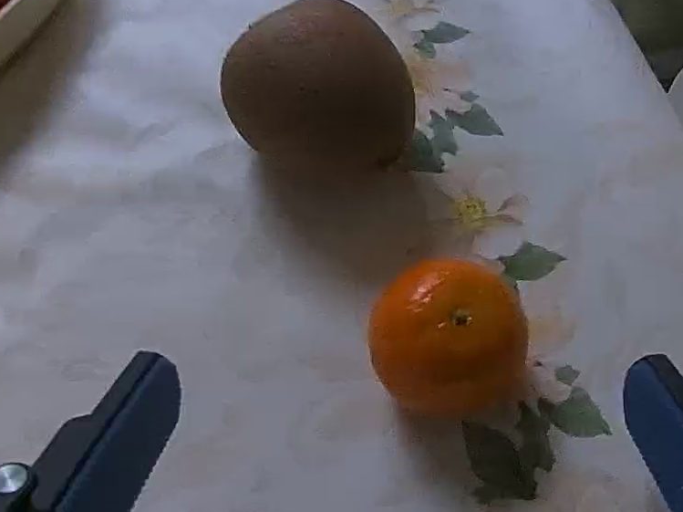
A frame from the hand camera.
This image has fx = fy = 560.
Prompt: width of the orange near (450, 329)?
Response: About 3.6 cm.

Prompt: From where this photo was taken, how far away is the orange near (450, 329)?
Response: About 11.6 cm.

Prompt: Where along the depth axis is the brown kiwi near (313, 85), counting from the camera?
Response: About 14.8 cm.

